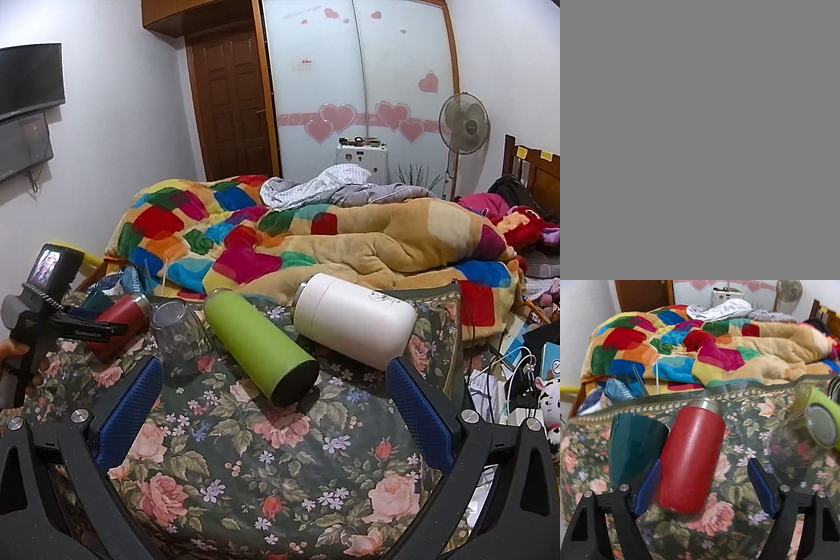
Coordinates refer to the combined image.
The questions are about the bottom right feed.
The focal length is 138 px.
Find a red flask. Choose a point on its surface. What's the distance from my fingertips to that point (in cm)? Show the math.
Where the fingertips would meet: at (705, 460), depth ~ 13.1 cm
Red flask: at (691, 457), depth ~ 12.7 cm
Ahead = object depth - fingertip depth = 12.7 - 13.1 = -0.4 cm
Right of the fingertips ~ -1.3 cm
Down from the fingertips ~ -0.4 cm
Distance = sqrt(ahead**2 + right**2 + down**2) = sqrt((-0.4)**2 + (-1.3)**2 + (-0.4)**2) = 1.4 cm
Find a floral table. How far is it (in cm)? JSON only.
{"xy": [727, 537], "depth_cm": 12.9}
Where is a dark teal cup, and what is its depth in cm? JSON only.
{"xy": [633, 446], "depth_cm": 12.1}
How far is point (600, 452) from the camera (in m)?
0.255
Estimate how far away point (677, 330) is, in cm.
53.2
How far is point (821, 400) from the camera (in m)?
0.148
